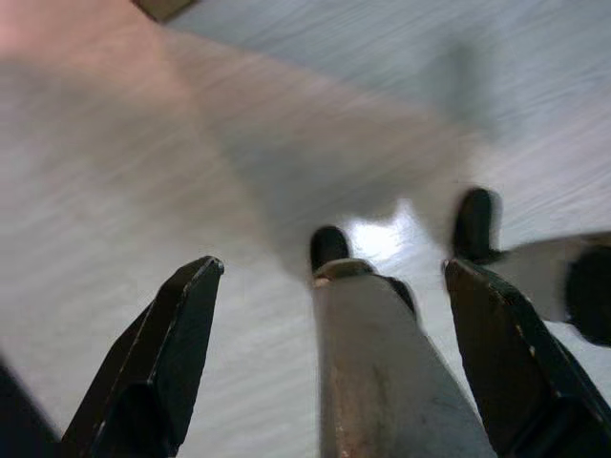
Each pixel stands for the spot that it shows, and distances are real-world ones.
point (115, 245) distance from point (144, 418): 22.9 in
point (73, 330) distance from point (365, 438): 24.4 in
point (411, 22) distance from point (500, 442): 23.2 in
point (366, 215) observed depth: 23.2 in
depth at point (365, 438): 4.6 in
point (115, 245) camera distance: 23.1 in
